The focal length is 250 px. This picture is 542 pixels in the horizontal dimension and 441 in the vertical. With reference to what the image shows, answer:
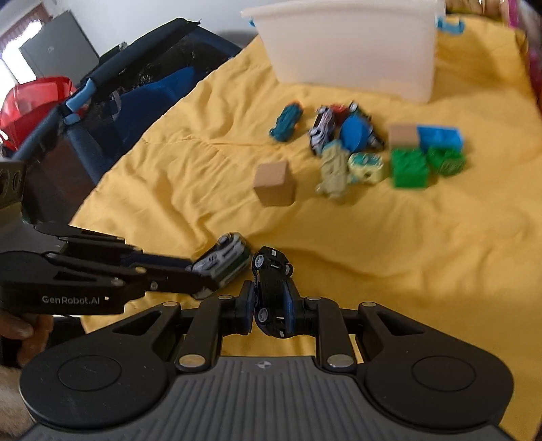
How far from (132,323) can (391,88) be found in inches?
13.73

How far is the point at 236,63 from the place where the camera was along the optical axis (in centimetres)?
41.5

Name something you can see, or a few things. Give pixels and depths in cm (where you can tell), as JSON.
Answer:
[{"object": "black toy car", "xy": [271, 271], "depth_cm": 14.1}, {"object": "white car", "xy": [224, 258], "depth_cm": 18.9}, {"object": "red bucket", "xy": [29, 102]}, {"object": "dark bag", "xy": [134, 84], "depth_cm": 64.7}]

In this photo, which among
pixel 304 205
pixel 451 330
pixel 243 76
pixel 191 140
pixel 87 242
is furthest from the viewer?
pixel 243 76

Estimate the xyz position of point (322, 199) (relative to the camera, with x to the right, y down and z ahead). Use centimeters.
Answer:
(4.8, -2.5, 21.8)

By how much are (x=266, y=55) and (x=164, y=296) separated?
0.458 m

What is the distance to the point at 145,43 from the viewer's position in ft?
1.510

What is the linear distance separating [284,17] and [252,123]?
15.8 centimetres

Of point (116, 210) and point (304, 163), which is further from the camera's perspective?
point (116, 210)

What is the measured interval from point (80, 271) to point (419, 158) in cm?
26.5

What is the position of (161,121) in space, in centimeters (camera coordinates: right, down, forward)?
(-19.0, -18.8, 39.1)

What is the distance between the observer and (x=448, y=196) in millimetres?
177

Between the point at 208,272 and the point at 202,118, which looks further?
the point at 202,118

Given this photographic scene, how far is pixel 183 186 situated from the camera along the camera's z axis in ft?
0.924

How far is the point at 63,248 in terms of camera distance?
136mm

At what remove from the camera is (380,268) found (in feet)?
0.558

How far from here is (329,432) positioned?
0.114 feet

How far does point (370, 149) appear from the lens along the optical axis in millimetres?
229
